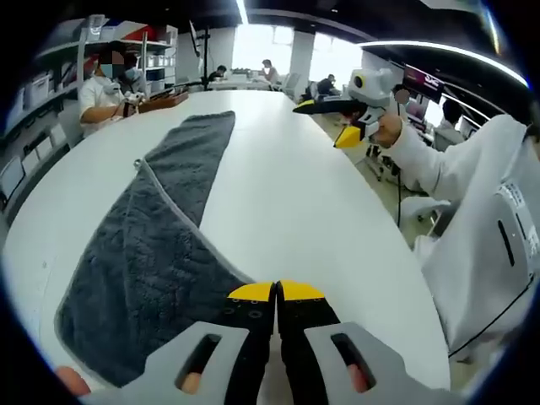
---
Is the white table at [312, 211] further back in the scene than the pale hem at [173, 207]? yes
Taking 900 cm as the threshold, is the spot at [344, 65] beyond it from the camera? no
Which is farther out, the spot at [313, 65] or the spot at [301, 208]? That's the spot at [313, 65].
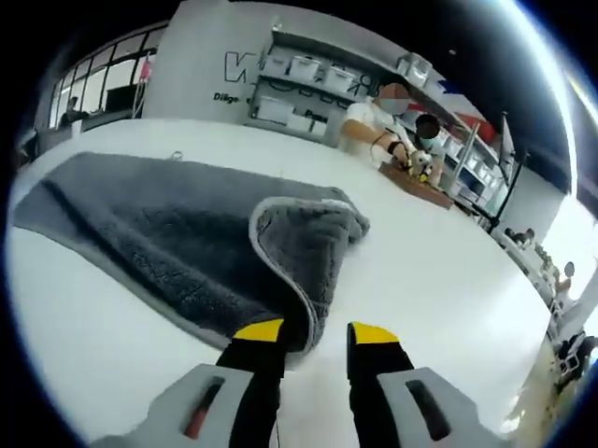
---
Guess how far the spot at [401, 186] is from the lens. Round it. It's 72 cm away.
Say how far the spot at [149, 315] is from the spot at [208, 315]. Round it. Best guess: 5 cm.
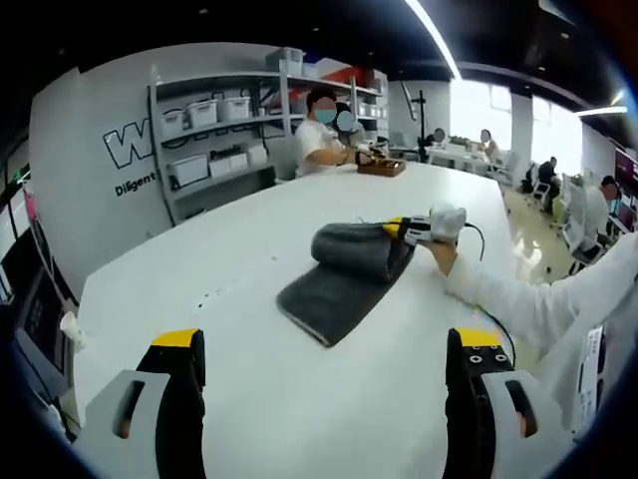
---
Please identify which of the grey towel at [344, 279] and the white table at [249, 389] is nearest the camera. the white table
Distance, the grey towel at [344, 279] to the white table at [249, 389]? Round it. They're about 29 cm apart.
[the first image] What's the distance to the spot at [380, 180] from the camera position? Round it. 192 cm from the camera.
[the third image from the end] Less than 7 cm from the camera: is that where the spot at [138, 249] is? no
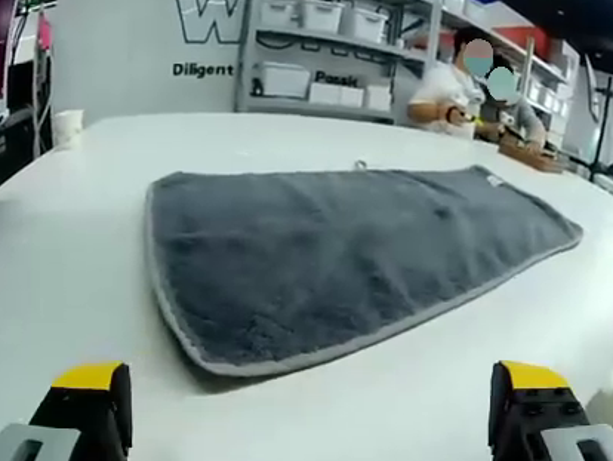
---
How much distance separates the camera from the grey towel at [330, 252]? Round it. It's roughly 29 cm from the lens.
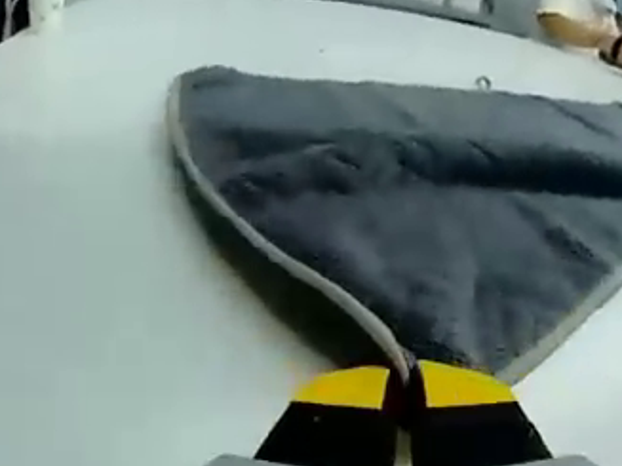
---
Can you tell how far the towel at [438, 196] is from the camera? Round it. It's 22 cm away.
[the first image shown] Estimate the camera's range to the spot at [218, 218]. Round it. 22 cm.
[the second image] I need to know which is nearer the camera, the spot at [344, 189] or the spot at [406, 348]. The spot at [406, 348] is closer.
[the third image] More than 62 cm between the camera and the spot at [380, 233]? no
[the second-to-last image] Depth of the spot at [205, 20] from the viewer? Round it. Close to 214 cm.
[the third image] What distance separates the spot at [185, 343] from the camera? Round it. Roughly 9 cm from the viewpoint.
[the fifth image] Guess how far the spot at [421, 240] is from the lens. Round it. Maybe 19 cm.
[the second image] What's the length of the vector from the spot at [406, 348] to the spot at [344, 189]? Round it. About 36 cm, straight-line.
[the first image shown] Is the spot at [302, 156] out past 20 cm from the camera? yes
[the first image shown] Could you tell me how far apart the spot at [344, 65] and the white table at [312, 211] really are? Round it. Somewhere around 643 cm.
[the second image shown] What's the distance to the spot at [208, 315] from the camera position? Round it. The camera is 11 cm from the spot at [208, 315].
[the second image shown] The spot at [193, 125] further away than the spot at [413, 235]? yes
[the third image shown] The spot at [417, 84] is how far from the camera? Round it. About 455 cm.
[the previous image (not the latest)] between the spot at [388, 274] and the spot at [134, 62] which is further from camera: Looks like the spot at [134, 62].
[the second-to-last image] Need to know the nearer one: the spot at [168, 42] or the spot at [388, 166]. That would be the spot at [388, 166].
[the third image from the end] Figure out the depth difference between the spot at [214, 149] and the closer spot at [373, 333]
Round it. Approximately 194 cm.
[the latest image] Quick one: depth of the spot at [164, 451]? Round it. The depth is 11 cm.
